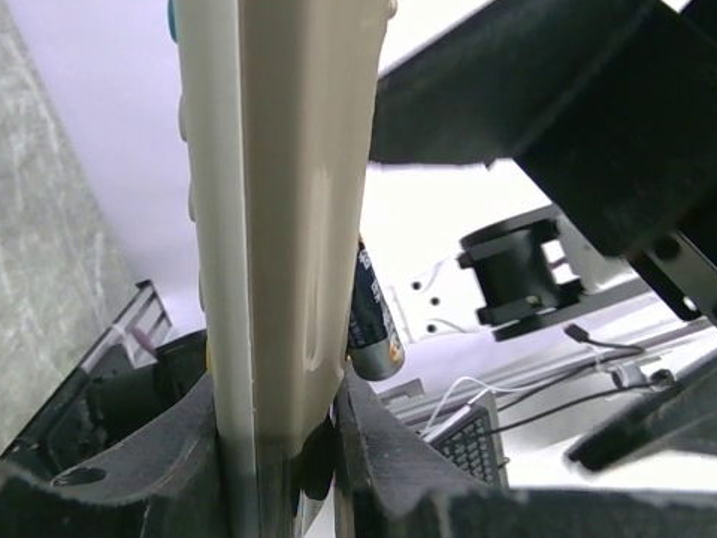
**What's the as-the-crow-flies distance from the spot at pixel (x=142, y=220) to the spot at pixel (x=469, y=202), in centimetres? Use a full sentence.**
From the spot at pixel (x=142, y=220) to the spot at pixel (x=469, y=202) it is 42.6 centimeters.

**What's the as-the-crow-flies distance from the spot at pixel (x=474, y=24) to the spot at pixel (x=209, y=266), in centimetres? Use a full sentence.**
From the spot at pixel (x=474, y=24) to the spot at pixel (x=209, y=266) it is 6.8 centimeters.

**What's the as-the-crow-flies distance from the spot at pixel (x=121, y=100) to the spot at pixel (x=551, y=342), in centimetres? Use a full sentence.**
From the spot at pixel (x=121, y=100) to the spot at pixel (x=551, y=342) it is 65.9 centimeters.

**Looking at this photo, is the spot at pixel (x=469, y=202) or the spot at pixel (x=209, y=266) farther from where the picture was taken? Use a full sentence.**
Of the spot at pixel (x=469, y=202) and the spot at pixel (x=209, y=266), the camera is farther from the spot at pixel (x=469, y=202).

**Which of the spot at pixel (x=121, y=100) or the spot at pixel (x=474, y=24) is the shorter distance from the camera? Use a full sentence.**
Checking the spot at pixel (x=121, y=100) against the spot at pixel (x=474, y=24), the one with less depth is the spot at pixel (x=474, y=24).

**Say the depth of the spot at pixel (x=308, y=474). I need it in centimetres. Use a full sentence.**
From the lens, the spot at pixel (x=308, y=474) is about 10.5 centimeters away.

